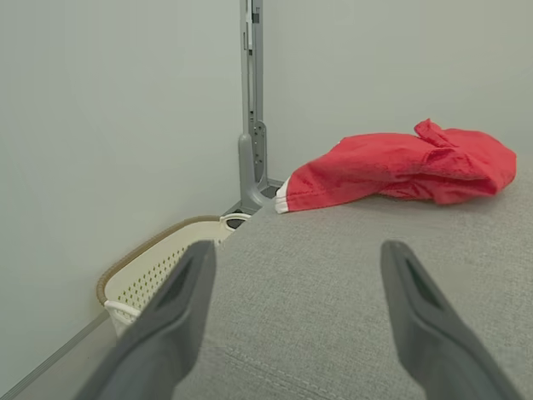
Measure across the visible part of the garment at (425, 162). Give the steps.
Actual size: about 22.3 cm
Edges: (298, 168), (516, 158)
Apparent size = sqrt((516 - 298)^2 + (168 - 158)^2) = 218 px
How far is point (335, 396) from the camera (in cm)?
27.8
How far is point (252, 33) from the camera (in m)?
0.925
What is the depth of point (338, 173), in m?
0.424
